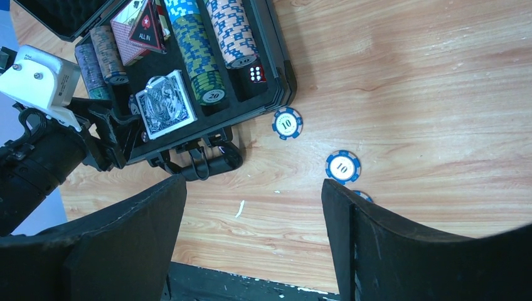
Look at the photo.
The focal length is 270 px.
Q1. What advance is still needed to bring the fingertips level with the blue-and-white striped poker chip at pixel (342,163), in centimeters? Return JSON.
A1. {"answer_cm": 10.2}

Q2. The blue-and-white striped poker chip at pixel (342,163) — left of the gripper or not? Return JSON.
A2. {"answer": false}

